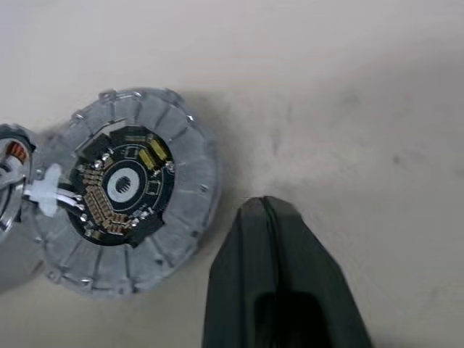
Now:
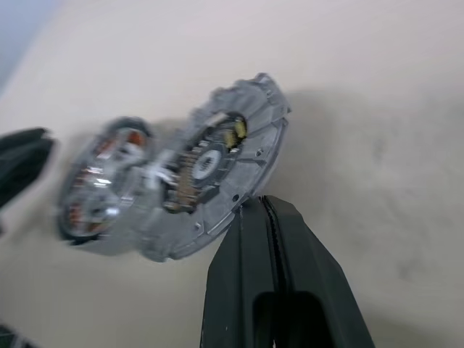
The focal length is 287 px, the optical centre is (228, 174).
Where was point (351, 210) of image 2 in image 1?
hidden
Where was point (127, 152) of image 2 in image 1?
[12, 168]
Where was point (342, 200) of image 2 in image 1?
[248, 197]
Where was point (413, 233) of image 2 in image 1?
[315, 223]
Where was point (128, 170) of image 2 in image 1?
[11, 190]
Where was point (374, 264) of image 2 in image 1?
hidden
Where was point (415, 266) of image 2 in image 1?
hidden
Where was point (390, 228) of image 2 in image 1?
hidden
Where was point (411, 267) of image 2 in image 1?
hidden
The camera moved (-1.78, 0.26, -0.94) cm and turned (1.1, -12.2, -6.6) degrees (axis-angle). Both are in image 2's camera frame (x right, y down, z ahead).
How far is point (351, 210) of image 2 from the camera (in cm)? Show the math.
Match in image 1: hidden, so can't triangulate
Estimated depth ≈ 12.0 cm
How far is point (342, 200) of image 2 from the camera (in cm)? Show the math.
Match in image 1: (248, 197)
Lens distortion: small
Corrected for the turn = (248, 197) rotated by (-1.1, 12.2, 6.6) degrees = (308, 209)
Shift in x = 308 − 342 = -34 px
Pixels from centre = 308 − 228 = 80 px
Depth = (focal length × move right − pixels from centre × move ahead) ÷ shift = (287 × (-1.78) − 80 × (-0.94)) ÷ (-34) = (-510.86 − (-75.2)) ÷ (-34) = -435.66 ÷ (-34) = 12.8 cm
